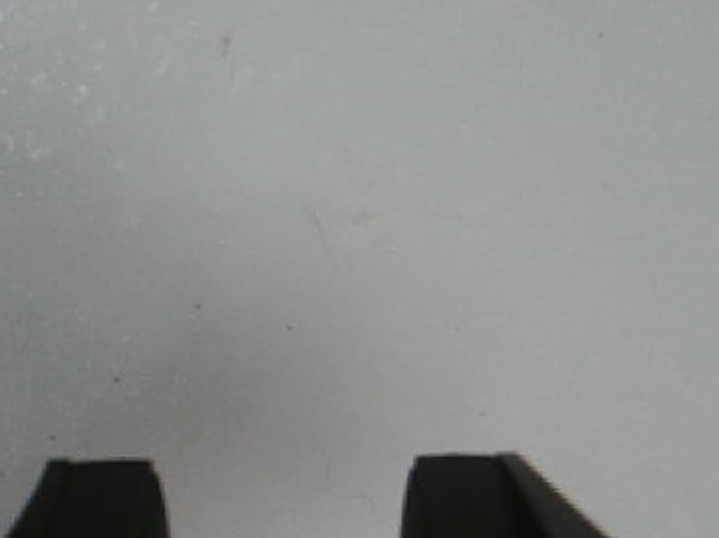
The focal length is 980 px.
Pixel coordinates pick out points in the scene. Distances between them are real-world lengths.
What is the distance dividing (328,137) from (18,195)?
8.6 cm

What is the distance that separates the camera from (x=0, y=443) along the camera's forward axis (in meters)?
0.242

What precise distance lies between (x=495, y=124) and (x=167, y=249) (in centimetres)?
9.9

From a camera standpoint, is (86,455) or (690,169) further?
(690,169)

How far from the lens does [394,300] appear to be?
0.877 ft

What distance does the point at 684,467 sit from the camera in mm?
273

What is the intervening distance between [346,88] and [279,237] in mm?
47

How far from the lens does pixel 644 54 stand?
11.61 inches

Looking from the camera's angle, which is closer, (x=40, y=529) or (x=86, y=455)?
(x=40, y=529)

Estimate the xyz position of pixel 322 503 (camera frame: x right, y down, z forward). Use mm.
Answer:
(-10, 61, 254)

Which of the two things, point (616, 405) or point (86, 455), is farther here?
point (616, 405)

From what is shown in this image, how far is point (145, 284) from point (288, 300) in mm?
39

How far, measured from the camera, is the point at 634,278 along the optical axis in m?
0.281

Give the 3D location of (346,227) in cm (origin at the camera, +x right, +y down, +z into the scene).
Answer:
(-0.4, -1.1, 26.9)

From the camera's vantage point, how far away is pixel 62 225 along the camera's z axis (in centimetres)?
25.5

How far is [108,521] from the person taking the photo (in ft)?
0.315

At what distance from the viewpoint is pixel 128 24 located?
10.59 inches

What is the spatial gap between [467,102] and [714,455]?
0.117 m

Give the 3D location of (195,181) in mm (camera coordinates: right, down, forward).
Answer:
(-45, -24, 264)

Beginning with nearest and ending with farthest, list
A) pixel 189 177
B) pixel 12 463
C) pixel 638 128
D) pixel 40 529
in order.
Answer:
pixel 40 529 < pixel 12 463 < pixel 189 177 < pixel 638 128

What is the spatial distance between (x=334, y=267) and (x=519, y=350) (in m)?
0.055

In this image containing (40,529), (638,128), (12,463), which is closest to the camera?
(40,529)

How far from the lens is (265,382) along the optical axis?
25.7 centimetres
